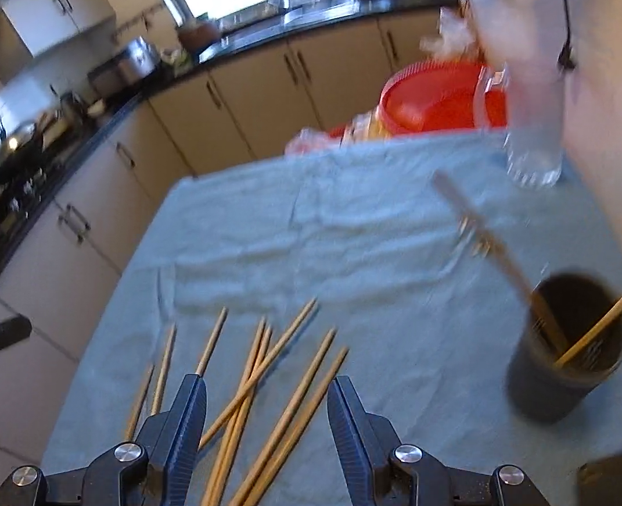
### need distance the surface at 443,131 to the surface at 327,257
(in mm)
Approximately 608mm

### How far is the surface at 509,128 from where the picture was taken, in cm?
Approximately 39.1cm

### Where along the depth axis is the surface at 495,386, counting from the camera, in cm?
Approximately 25.9cm

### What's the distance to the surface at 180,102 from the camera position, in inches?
Approximately 58.0in

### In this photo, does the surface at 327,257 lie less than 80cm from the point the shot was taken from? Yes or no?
Yes

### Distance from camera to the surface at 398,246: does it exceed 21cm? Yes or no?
Yes

